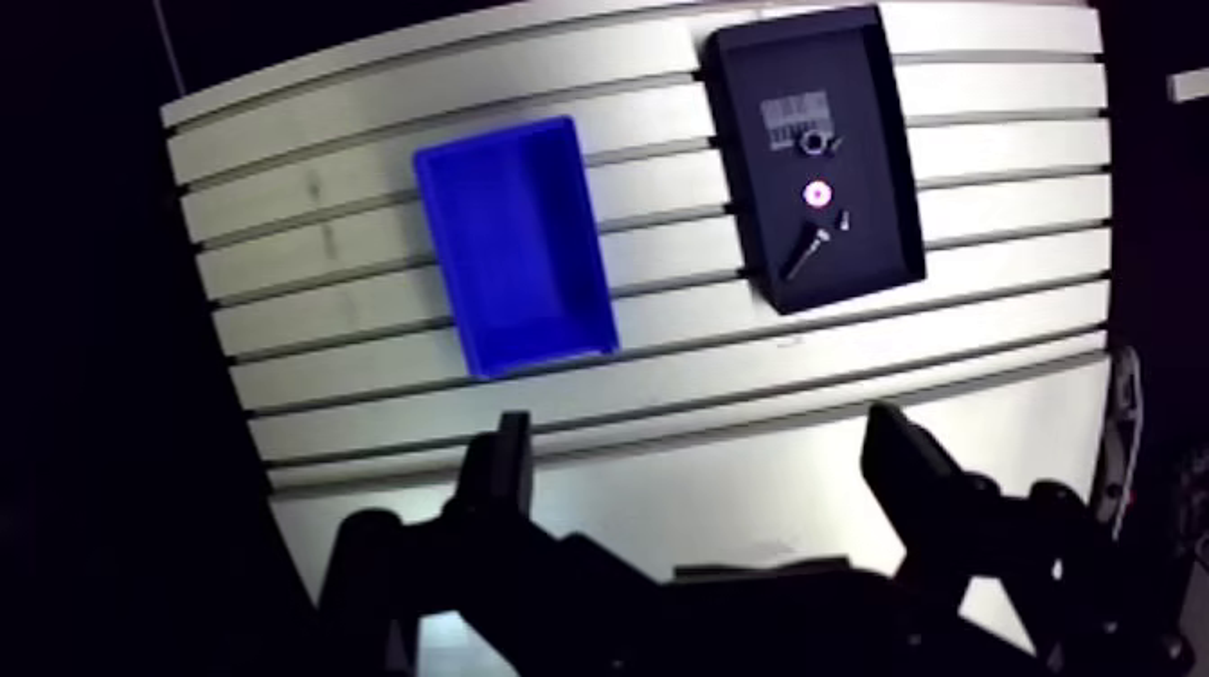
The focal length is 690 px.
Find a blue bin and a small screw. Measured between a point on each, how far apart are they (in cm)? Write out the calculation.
Blue bin: at (511, 243), depth ~ 49.8 cm
Small screw: at (841, 222), depth ~ 48.4 cm
Offset across the image ~ 24.5 cm
Depth offset = 49.8 - 48.4 = 1.4 cm
Distance = sqrt(offset across the image**2 + depth offset**2) = sqrt(24.5**2 + 1.4**2) = 24.5 cm
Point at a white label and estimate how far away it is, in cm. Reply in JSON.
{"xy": [790, 116], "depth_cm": 46.3}
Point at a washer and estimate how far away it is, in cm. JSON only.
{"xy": [814, 195], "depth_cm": 47.9}
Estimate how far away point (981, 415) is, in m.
0.54
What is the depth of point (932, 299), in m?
0.52
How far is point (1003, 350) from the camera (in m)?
0.53
